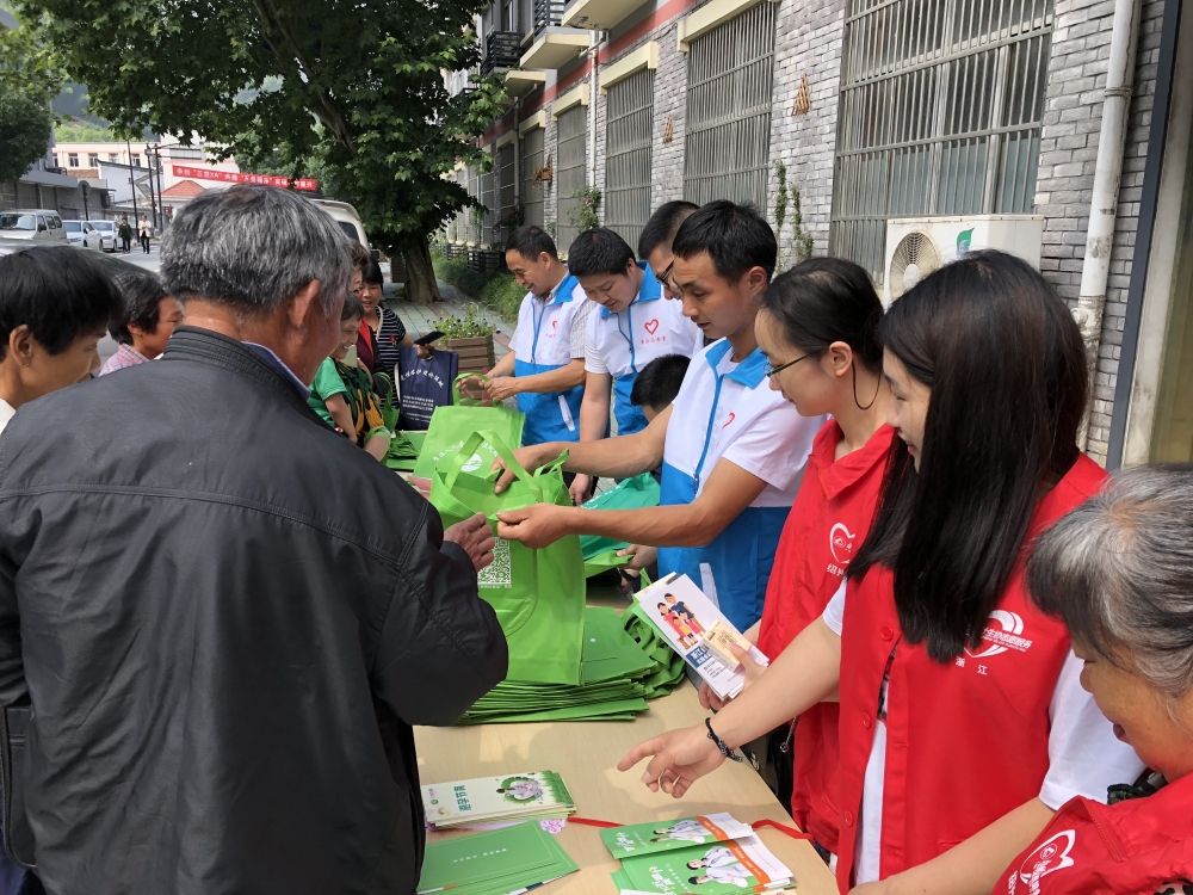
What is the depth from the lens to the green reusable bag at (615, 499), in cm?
293.2
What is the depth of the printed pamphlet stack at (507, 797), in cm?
159.9
